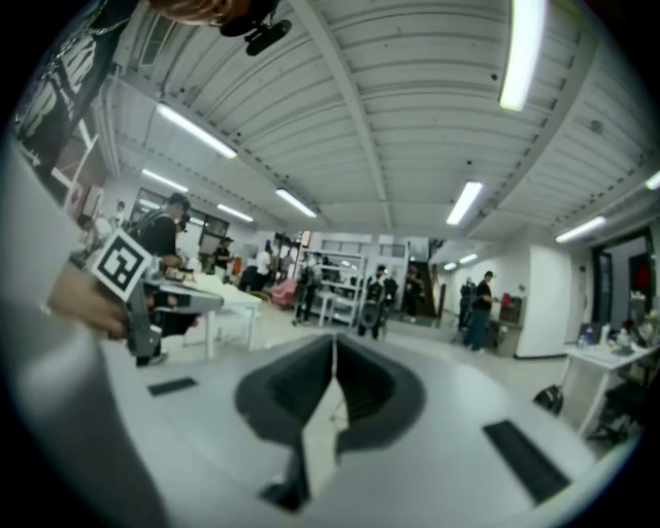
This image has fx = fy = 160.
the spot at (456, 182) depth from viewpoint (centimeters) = 189.3
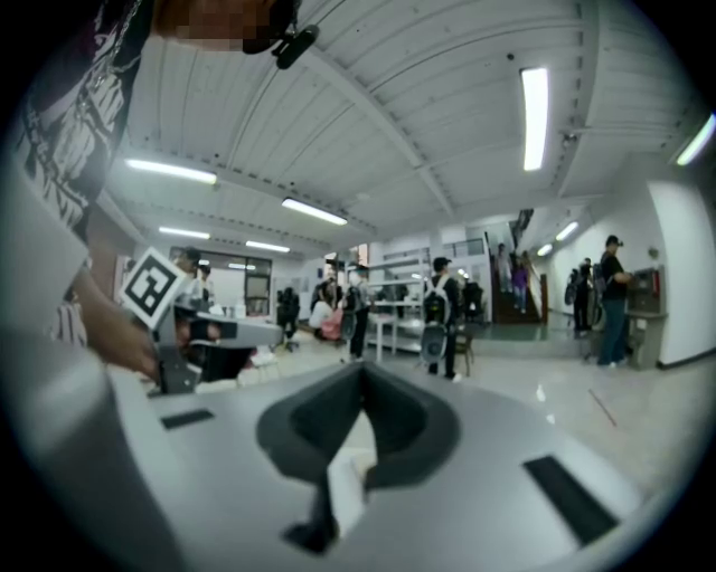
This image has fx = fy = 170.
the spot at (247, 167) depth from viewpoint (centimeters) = 180.1
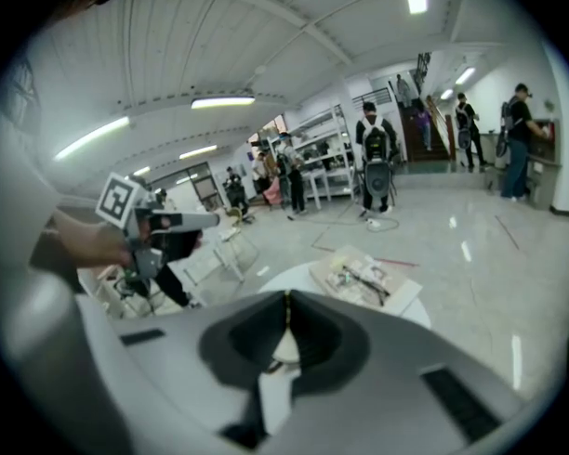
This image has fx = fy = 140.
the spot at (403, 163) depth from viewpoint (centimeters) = 303.1
